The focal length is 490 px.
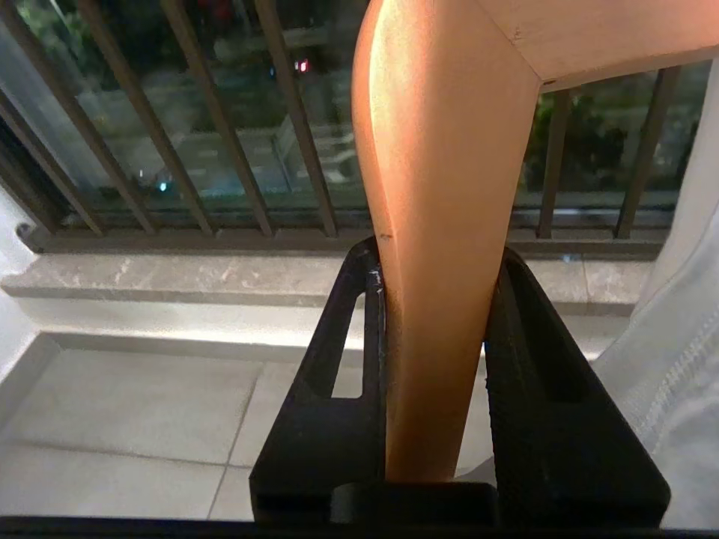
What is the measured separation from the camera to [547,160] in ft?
2.438

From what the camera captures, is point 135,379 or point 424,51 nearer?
point 424,51

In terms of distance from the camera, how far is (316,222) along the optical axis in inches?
37.14

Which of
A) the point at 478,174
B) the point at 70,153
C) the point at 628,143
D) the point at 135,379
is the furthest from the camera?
the point at 135,379

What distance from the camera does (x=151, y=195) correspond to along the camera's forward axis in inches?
38.70

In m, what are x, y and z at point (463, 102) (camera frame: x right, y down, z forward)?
(0.028, -0.045, 0.128)

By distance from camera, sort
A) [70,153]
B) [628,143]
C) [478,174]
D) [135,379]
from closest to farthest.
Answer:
[478,174], [628,143], [70,153], [135,379]

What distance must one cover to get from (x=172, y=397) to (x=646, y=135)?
1081 millimetres

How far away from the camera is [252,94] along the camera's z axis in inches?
30.49

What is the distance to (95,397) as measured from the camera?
118.9 cm

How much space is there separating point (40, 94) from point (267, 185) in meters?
0.407

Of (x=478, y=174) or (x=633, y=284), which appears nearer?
(x=478, y=174)

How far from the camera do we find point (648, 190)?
31.20 inches

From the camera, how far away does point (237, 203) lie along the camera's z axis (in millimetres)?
956

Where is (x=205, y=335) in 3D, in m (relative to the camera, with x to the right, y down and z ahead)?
(-0.352, 0.152, 1.150)

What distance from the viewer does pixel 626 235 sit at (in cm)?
82.1

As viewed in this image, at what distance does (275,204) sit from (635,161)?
2.036 ft

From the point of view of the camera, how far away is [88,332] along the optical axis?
1232 millimetres

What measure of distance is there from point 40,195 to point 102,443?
1.815 feet

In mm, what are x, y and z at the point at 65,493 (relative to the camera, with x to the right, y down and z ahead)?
(-613, 470, 1053)

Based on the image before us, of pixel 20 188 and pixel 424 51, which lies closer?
pixel 424 51

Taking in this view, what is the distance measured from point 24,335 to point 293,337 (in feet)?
2.201

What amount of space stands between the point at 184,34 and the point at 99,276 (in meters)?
0.578
